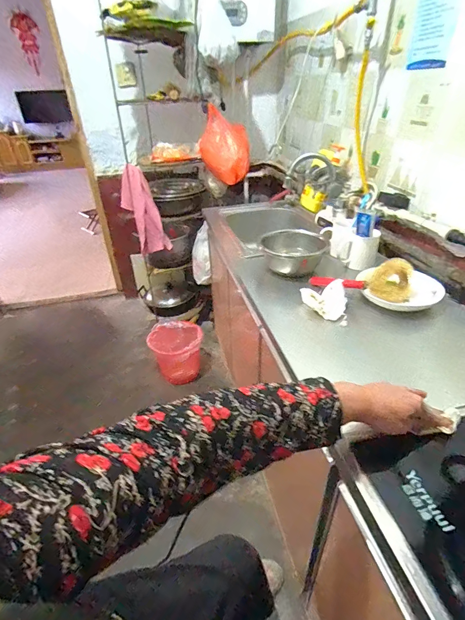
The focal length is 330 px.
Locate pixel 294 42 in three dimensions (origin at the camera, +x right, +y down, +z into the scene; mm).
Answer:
(328, -1403, 1736)

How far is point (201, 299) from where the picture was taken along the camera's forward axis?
196.6 cm

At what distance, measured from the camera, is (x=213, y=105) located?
4.800 ft

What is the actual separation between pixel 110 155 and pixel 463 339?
1.94m

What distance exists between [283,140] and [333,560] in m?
1.91

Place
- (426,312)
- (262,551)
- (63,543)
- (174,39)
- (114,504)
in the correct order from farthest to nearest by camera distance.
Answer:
(174,39), (262,551), (426,312), (114,504), (63,543)

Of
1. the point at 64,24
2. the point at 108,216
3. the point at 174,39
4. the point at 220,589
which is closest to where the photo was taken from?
the point at 220,589

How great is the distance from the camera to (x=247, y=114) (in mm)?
1912

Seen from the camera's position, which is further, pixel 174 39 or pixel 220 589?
pixel 174 39

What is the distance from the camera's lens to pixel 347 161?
51.05 inches

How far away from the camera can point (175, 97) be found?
1.45 m

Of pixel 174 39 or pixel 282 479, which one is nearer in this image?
pixel 282 479

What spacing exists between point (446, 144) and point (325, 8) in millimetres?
1337

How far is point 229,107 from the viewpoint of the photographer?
5.984 ft

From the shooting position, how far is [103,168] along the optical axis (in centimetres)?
194.6

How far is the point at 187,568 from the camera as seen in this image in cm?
53.6

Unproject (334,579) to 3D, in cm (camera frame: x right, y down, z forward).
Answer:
(25.5, 67.2, 82.5)

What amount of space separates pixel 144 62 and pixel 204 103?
0.52 m

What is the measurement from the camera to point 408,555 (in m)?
0.36

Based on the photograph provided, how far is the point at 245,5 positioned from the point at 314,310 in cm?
155.3

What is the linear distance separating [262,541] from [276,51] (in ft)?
7.37

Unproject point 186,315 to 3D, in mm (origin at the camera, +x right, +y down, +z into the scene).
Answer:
(-275, 35, 1965)

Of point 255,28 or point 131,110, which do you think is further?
point 131,110
